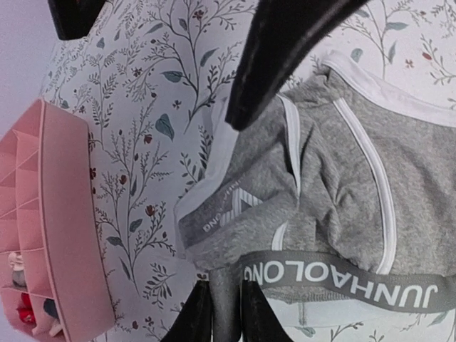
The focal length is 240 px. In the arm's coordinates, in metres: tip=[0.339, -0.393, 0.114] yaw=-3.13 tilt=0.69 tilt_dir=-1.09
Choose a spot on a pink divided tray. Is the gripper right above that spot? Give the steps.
Pink divided tray: pixel (46, 206)
Going straight down, the gripper lands at: (269, 250)
Error right in the image ~ -0.211 m
Error up in the image ~ 0.029 m
Image right, in the arm's axes = (cos(yaw), sin(yaw)) = (cos(-3.13), sin(-3.13)) = (-1.000, -0.012)
Image up, in the arm's axes = (-sin(yaw), cos(yaw)) = (0.012, -1.000)
Move = error right * image right + error up * image up = -0.211 * (-1.000, -0.012) + 0.029 * (0.012, -1.000) = (0.211, -0.026) m
Goal = tip + move = (0.339, -0.393) + (0.211, -0.026) = (0.550, -0.419) m
Distance to move = sqrt(0.211**2 + (-0.026)**2) = 0.213 m
Lined up (within 0.02 m)? 0.213 >= 0.02, so no
